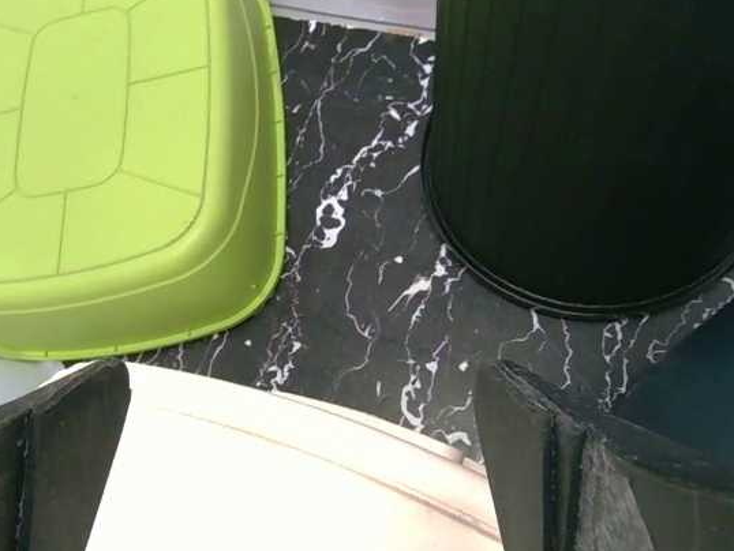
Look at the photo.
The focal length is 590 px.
gap between jaw tips and the ribbed black bin at (643,90)?
(A) 26.8 centimetres (B) 16.4 centimetres
(B)
